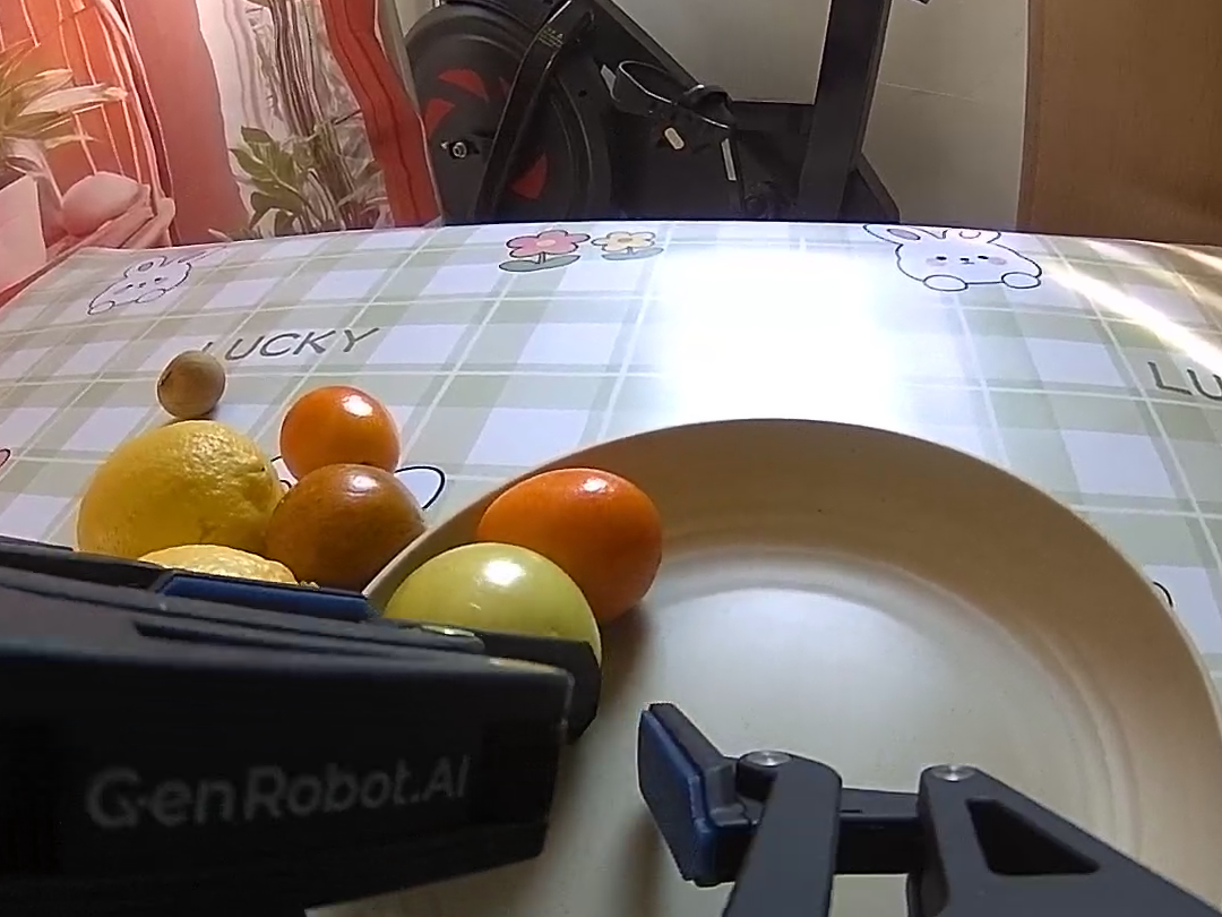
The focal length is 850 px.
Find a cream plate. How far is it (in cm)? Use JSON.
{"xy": [914, 583], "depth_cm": 19.1}
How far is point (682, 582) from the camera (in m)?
0.209
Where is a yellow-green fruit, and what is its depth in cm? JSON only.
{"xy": [496, 606], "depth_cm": 16.0}
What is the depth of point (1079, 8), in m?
0.353
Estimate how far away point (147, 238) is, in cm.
72.8
